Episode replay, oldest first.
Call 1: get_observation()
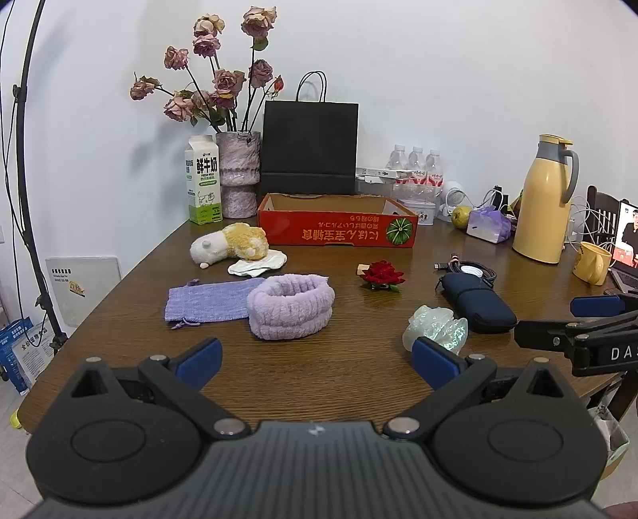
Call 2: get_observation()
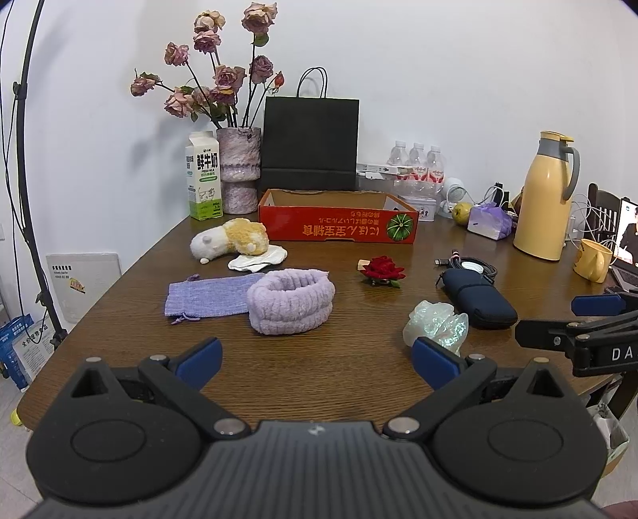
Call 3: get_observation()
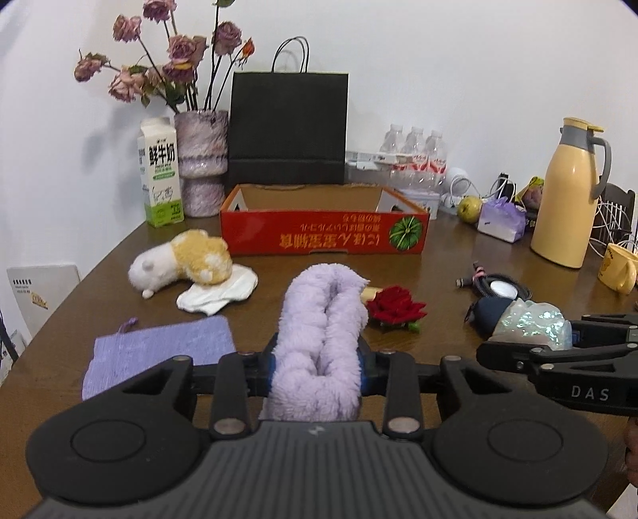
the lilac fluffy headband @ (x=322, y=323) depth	126 mm
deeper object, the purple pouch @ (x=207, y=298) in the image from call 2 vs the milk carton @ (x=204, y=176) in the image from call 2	the milk carton
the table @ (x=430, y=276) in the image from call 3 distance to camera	405 mm
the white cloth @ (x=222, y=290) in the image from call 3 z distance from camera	323 mm
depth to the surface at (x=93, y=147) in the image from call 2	750 mm
